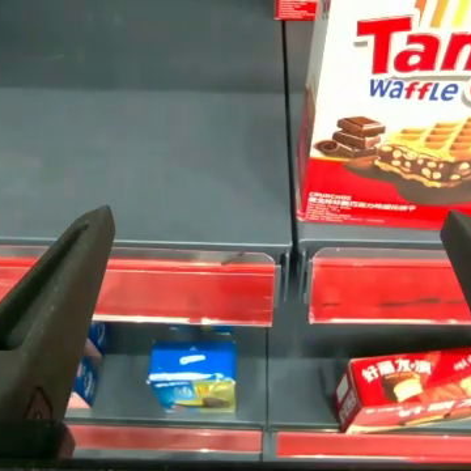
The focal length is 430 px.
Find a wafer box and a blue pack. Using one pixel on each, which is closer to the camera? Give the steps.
Wafer box: pixel (445, 77), depth ≈ 15.8 cm
Blue pack: pixel (192, 365), depth ≈ 47.5 cm
Compare the depths: 15.8 < 47.5
Answer: wafer box
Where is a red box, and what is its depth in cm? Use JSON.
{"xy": [411, 390], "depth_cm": 47.4}
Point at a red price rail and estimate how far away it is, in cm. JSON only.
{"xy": [376, 285], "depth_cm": 22.9}
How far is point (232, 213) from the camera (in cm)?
24.3
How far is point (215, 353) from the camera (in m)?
0.481
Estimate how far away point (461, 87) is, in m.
0.161
